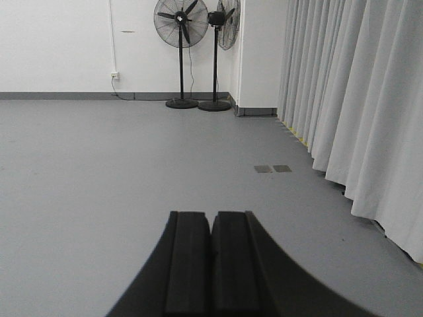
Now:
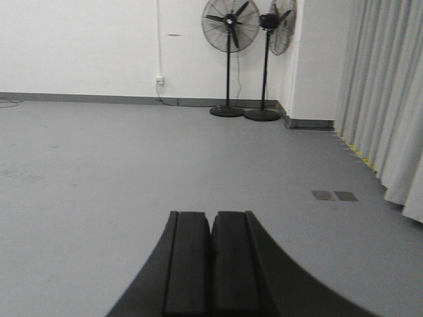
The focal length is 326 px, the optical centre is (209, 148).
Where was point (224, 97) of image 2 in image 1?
[178, 90]
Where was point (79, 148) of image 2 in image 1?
[37, 140]
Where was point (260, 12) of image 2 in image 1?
[208, 10]
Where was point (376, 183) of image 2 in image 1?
[307, 157]
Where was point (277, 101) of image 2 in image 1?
[228, 93]
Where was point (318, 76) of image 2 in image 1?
[261, 68]
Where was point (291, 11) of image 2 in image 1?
[235, 9]
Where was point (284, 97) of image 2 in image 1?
[233, 88]
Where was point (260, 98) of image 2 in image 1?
[212, 90]
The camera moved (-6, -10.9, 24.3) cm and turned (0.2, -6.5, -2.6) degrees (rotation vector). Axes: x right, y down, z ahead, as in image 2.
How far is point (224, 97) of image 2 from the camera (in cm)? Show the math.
In image 1: (178, 90)
Lens distortion: small
With the camera's turn undone = (178, 90) rotated by (-0.2, 6.5, 2.6) degrees = (218, 91)
Shift in x = 218 − 224 = -6 px, too small to triangulate
Depth ≈ 384.2 cm
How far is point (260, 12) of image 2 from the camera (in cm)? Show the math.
In image 1: (208, 10)
Lens distortion: small
With the camera's turn undone = (208, 10) rotated by (-0.2, 6.5, 2.6) degrees = (251, 11)
Shift in x = 251 − 260 = -9 px, too small to triangulate
Depth ≈ 352.9 cm
